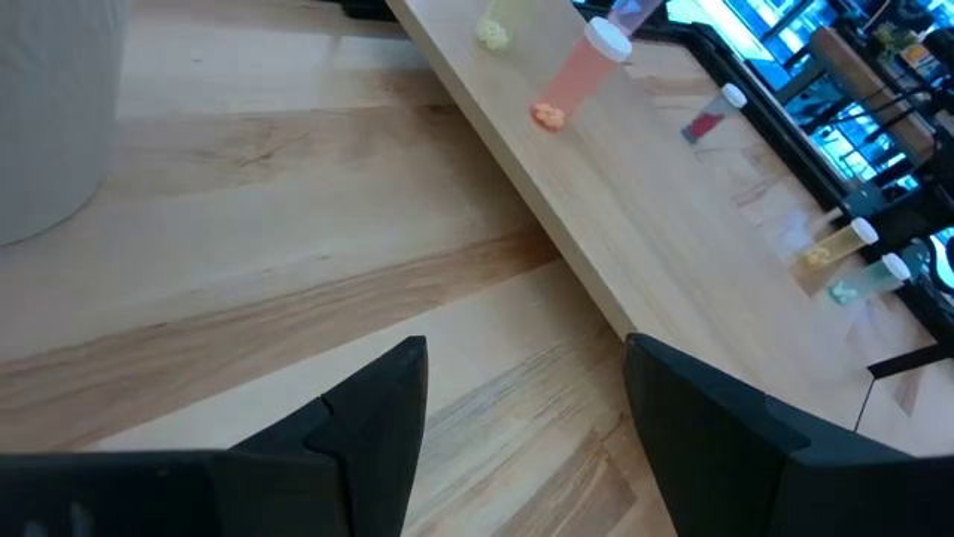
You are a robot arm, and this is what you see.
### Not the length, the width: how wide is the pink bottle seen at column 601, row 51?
Around 0.024 metres.

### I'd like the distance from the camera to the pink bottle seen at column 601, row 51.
Around 0.251 metres.

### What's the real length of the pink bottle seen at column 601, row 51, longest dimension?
Around 0.065 metres.

